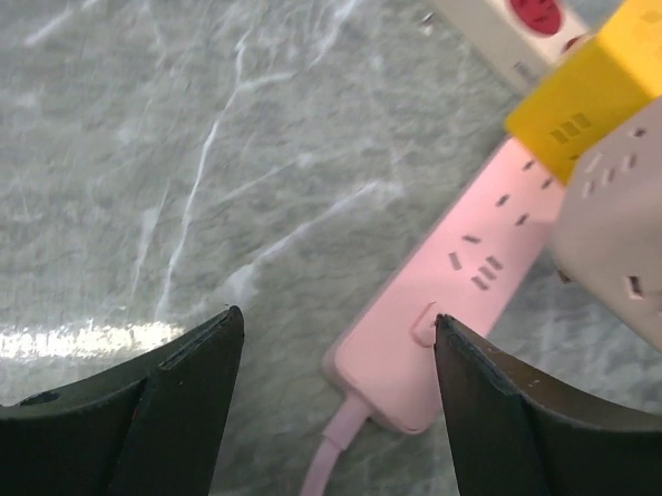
Operator: Compared with the pink power strip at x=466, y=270, which side edge of the frame is the yellow plug closer to, right or left?
Robot: Right
Operator: After rotating this photo by 180 degrees, is the yellow plug to the right or left of the pink power strip?
Robot: Left
